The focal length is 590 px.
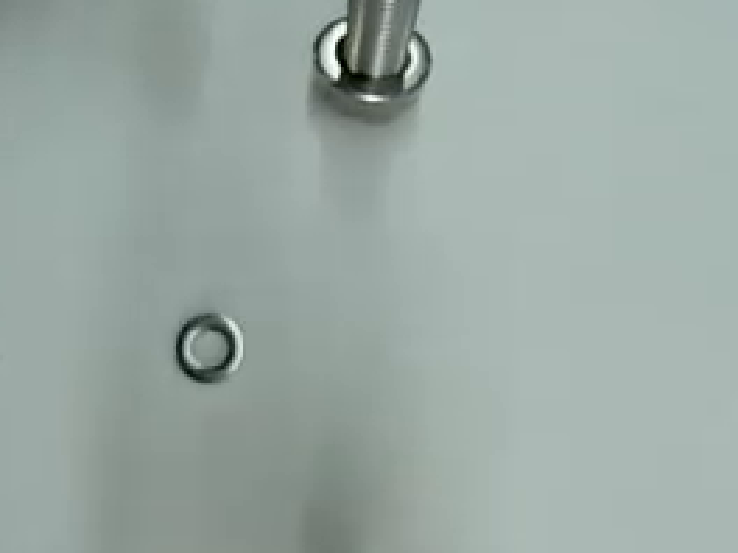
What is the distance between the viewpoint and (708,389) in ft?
0.570

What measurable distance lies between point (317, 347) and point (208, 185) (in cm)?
6.0

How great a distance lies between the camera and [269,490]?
150mm

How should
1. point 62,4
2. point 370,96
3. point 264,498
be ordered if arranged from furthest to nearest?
1. point 62,4
2. point 370,96
3. point 264,498

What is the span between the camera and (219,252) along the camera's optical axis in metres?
0.169

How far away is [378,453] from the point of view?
0.156 meters

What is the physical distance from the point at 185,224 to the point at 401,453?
9.1 centimetres

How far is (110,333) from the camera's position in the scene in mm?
158

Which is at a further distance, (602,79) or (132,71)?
(602,79)

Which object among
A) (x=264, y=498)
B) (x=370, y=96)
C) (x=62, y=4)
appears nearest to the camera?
(x=264, y=498)

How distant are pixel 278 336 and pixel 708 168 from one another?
0.567ft

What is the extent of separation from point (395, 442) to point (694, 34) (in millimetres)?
224

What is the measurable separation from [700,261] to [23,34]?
10.34 inches

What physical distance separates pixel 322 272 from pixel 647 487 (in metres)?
0.119

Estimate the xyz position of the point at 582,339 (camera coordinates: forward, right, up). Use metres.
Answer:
(0.173, 0.066, -0.017)

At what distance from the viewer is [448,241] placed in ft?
0.583

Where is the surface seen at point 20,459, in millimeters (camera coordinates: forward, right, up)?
(144, -100, -50)

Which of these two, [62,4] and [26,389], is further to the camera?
[62,4]

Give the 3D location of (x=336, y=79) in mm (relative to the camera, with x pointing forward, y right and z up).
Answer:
(174, -9, 61)

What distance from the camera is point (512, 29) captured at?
0.209 meters

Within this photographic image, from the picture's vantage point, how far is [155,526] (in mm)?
143

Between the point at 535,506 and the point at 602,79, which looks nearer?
the point at 535,506

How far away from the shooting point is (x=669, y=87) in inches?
8.32
